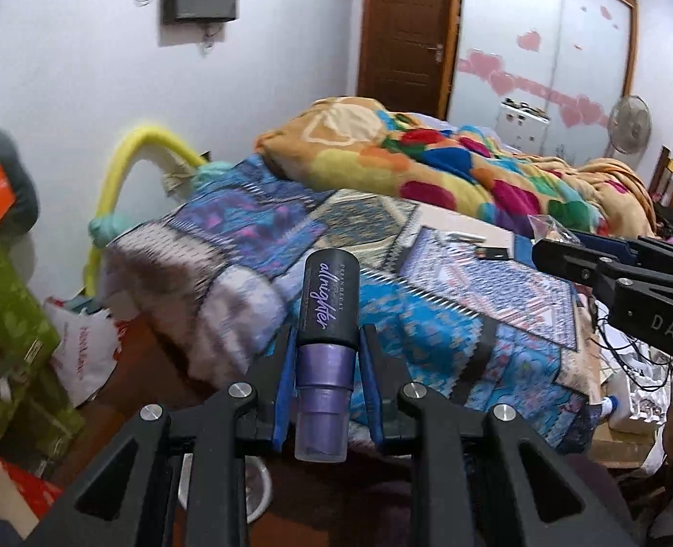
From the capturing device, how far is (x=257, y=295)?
1.286 feet

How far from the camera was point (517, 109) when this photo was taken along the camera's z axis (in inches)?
57.23

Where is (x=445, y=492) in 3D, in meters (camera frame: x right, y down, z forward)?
(0.022, 0.045, 0.046)

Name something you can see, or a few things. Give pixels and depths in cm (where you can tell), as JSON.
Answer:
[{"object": "colourful blanket", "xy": [449, 165], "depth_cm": 69.9}, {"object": "metal bowl", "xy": [257, 485]}, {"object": "black cap", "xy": [329, 329], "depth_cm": 10.9}, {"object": "white plastic bag", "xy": [86, 354], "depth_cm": 61.8}]

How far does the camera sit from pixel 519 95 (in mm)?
1606

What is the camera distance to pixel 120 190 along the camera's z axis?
89.1 centimetres

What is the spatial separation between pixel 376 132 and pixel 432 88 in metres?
2.17

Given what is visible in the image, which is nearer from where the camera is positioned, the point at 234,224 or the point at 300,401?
the point at 300,401

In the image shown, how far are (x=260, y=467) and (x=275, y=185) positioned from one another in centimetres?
59.1

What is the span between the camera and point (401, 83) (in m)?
2.40

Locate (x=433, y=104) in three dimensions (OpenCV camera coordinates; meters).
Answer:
(0.938, -1.591, 2.402)

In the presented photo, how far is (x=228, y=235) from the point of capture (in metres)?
0.43

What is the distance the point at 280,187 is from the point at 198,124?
2.935ft

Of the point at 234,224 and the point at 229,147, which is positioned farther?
the point at 229,147

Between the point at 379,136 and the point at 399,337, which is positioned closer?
the point at 399,337

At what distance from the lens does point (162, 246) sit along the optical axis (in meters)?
0.42

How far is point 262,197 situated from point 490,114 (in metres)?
2.06

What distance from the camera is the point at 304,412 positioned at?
0.10 m
